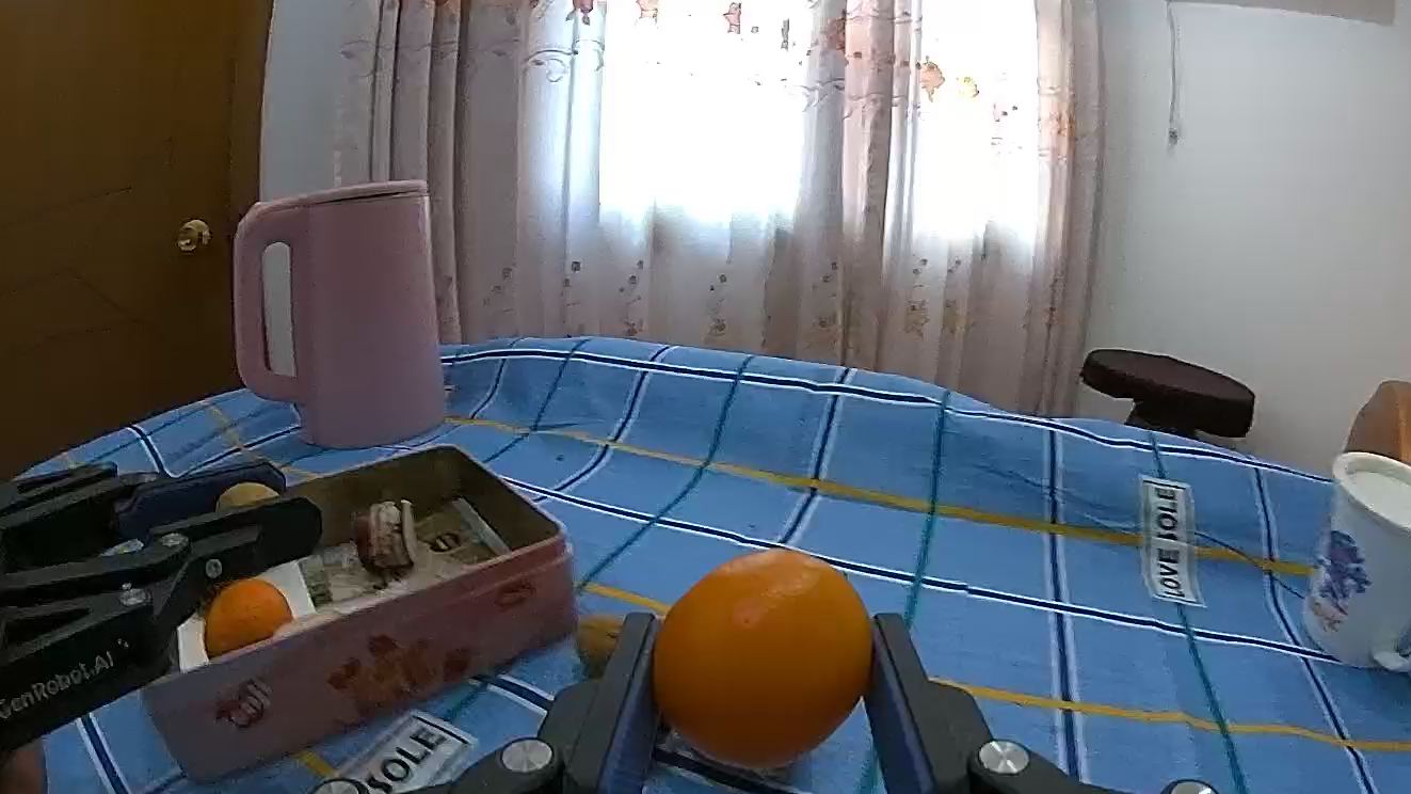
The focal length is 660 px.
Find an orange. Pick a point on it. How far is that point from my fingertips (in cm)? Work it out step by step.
Where the fingertips would meet: at (764, 642), depth ≈ 12.9 cm
Orange: at (765, 644), depth ≈ 9.9 cm
Forward = object depth - fingertip depth = 9.9 - 12.9 = -3.0 cm
Right of the fingertips ≈ 0.0 cm
Down from the fingertips ≈ -0.8 cm
Total distance = sqrt(forward^2 + right^2 + down^2) = sqrt((-3.0)^2 + 0.0^2 + (-0.8)^2) = 3.1 cm
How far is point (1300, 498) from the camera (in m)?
0.329
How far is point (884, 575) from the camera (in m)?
0.335
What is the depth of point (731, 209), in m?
1.329
